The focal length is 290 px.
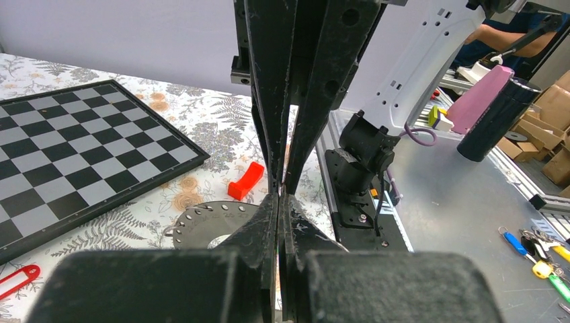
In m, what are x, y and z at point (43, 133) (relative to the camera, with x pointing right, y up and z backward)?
(-0.389, 0.050, -0.457)

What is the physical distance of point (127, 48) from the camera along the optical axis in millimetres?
676

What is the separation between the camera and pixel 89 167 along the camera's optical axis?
0.427 metres

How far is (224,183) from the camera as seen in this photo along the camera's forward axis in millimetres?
495

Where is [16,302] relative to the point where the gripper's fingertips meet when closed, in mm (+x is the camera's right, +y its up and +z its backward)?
(-279, -125, -150)

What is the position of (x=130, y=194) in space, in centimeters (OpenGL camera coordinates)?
(-22.4, -4.2, -41.1)

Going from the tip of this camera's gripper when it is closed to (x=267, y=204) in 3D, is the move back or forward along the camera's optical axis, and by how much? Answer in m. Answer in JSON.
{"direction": "back", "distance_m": 0.026}

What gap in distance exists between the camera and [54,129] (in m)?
0.470

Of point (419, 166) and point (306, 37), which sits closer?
point (306, 37)

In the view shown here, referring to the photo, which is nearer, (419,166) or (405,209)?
(405,209)

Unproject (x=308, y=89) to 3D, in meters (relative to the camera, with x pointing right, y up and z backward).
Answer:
(0.011, 0.036, -0.138)

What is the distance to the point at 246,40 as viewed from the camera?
0.504 feet

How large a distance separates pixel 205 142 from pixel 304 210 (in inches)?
9.27

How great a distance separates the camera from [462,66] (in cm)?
124.3

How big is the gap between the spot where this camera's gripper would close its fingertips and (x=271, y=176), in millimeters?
16

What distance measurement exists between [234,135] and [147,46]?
0.317 m

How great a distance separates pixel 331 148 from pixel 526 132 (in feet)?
10.641

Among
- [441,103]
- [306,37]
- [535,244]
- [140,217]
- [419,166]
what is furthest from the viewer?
[441,103]

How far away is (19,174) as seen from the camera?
0.391 metres

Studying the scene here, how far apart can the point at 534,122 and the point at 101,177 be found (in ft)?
12.483

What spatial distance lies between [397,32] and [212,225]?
610 millimetres

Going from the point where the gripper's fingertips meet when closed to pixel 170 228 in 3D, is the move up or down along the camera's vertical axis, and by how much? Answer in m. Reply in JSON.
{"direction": "down", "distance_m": 0.071}

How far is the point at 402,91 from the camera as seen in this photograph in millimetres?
416

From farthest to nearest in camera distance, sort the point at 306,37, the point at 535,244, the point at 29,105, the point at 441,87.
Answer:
the point at 441,87 > the point at 535,244 > the point at 29,105 > the point at 306,37

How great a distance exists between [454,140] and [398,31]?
1.160 feet

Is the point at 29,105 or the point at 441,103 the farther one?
the point at 441,103

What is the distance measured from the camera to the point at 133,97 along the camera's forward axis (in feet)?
1.920
